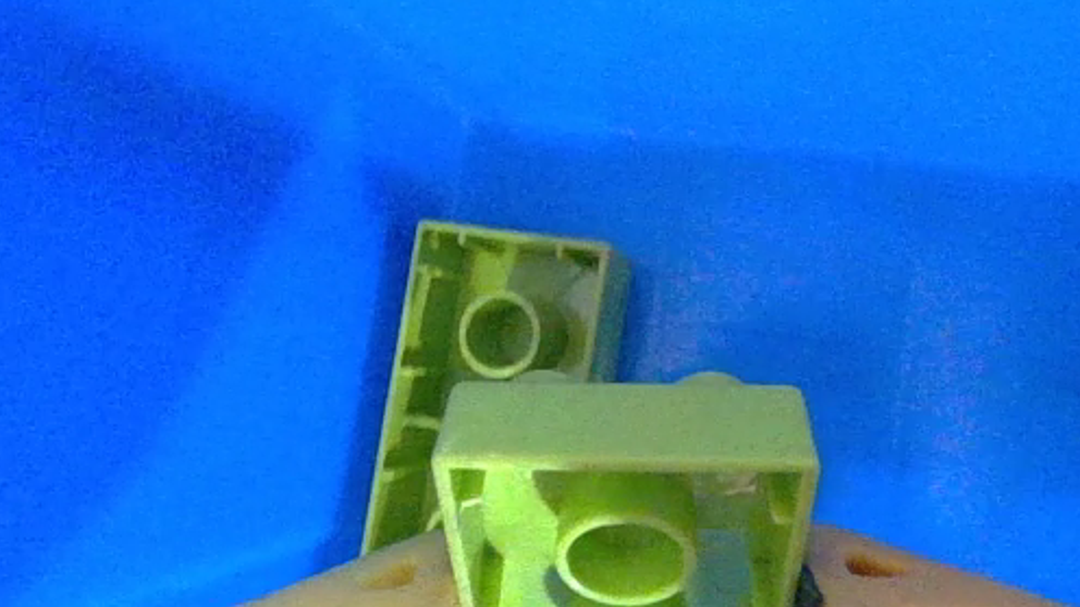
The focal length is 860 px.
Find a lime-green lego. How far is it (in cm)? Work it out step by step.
Pixel: (630, 521)
Edge pixels: (456, 574), (798, 574)
Size in pixels = 798 − 456 = 342 px
True size ≈ 3.0 cm
Distance = focal length × true size / size in pixels = 860 × 3.0 / 342 = 7.5 cm
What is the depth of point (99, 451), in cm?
8.8
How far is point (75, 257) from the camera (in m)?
0.08
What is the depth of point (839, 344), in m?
0.14
